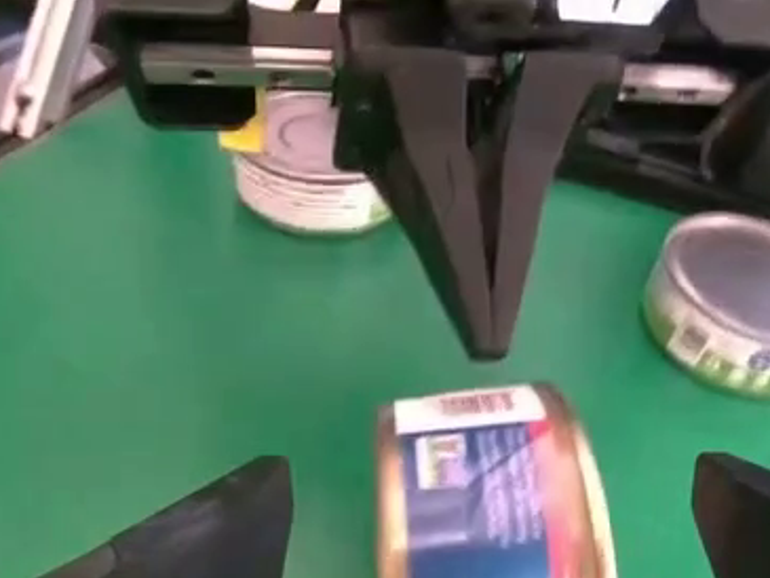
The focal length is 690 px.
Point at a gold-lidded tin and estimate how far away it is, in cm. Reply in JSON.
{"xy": [496, 560], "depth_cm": 12.3}
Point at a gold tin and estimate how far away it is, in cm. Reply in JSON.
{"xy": [572, 479], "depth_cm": 13.2}
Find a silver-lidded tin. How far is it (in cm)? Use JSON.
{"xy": [754, 309], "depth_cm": 27.0}
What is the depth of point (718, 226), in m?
0.304
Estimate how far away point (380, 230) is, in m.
0.325
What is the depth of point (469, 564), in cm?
12.3
